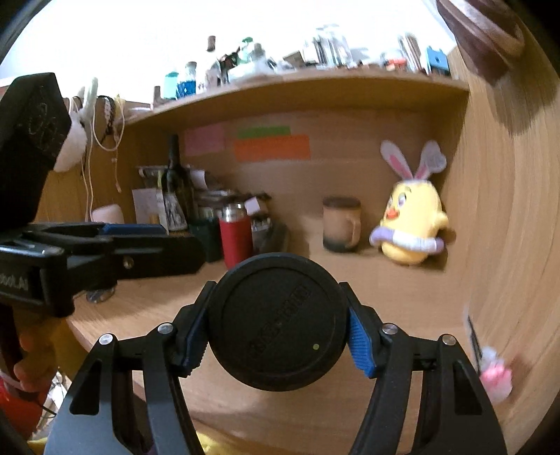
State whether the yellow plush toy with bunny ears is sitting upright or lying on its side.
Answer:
sitting upright
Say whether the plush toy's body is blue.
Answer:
No, the plush toy's body is yellow.
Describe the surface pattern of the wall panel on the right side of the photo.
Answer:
It has a light brown wood-grain pattern.
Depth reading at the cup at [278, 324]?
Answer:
9.0 cm
